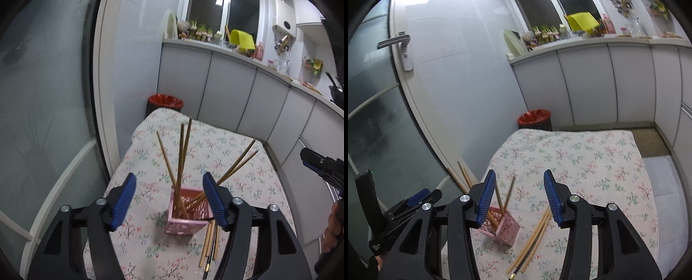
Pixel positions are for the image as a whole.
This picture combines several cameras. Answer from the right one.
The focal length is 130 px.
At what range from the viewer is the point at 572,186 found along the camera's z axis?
1.205 feet

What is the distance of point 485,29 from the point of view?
71.9 cm

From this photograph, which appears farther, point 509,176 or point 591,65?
point 591,65

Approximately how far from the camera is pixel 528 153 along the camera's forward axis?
583 mm

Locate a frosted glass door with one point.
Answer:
[373,121]

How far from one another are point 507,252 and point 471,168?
47.1 centimetres

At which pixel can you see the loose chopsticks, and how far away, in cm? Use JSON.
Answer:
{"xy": [532, 239], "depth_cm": 26.6}

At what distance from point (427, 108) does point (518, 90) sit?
2.795 ft

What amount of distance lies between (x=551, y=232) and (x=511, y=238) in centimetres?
10.3

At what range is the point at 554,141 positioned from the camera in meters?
0.579

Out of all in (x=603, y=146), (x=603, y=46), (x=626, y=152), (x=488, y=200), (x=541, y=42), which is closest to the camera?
(x=488, y=200)

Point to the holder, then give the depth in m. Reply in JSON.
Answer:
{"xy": [503, 226], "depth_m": 0.246}

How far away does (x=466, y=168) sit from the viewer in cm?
47.5

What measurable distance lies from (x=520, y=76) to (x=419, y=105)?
893mm

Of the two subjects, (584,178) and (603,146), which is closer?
(584,178)

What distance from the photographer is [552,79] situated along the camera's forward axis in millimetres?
932

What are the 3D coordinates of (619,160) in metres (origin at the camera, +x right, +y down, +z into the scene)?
(0.341, 0.068, 0.357)

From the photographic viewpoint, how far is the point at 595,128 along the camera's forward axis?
100.6 cm

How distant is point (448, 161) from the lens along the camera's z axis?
1.331 ft

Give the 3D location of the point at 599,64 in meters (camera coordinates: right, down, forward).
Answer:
(0.564, -0.544, 0.704)
